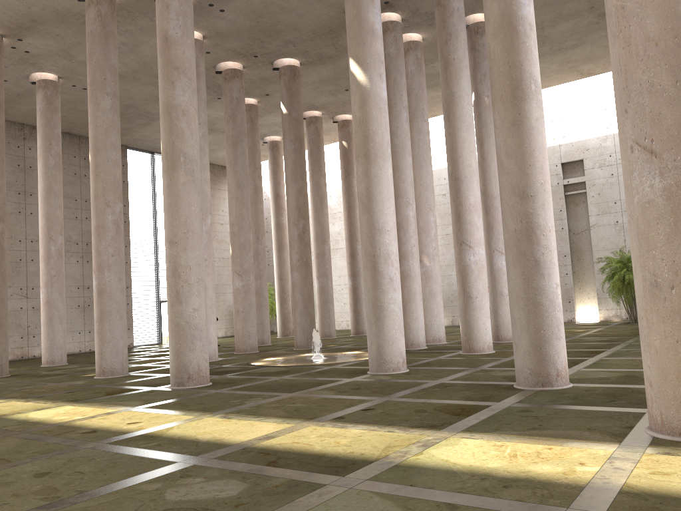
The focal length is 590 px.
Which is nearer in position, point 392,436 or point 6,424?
point 392,436

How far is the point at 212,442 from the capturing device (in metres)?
6.74

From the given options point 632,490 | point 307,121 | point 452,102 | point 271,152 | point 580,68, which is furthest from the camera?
point 271,152

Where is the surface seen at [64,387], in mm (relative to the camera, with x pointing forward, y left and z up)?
(13472, 6312, -3016)

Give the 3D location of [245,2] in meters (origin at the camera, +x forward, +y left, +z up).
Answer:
(17.34, 2.81, 7.44)

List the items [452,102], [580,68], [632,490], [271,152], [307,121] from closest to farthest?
[632,490], [452,102], [580,68], [307,121], [271,152]

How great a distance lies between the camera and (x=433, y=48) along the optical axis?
2136 centimetres

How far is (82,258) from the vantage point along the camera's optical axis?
2826 cm

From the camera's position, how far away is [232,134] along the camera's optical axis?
21269mm

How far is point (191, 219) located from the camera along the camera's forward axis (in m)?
12.3

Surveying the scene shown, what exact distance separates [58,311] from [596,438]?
19.5 meters

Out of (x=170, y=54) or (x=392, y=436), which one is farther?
(x=170, y=54)

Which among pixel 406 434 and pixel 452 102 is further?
pixel 452 102

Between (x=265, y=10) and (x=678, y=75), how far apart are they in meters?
14.5

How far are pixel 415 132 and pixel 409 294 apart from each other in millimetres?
5697

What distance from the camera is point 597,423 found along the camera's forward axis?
6.47 m

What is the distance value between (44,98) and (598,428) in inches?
847

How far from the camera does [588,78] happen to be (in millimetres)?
26968

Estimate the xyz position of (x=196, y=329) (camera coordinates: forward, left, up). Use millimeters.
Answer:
(12099, 2954, -1521)

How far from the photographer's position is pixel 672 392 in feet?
18.4

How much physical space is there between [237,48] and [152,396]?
13.6 metres

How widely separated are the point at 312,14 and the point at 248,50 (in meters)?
3.25

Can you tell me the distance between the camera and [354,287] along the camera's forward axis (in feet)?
90.6
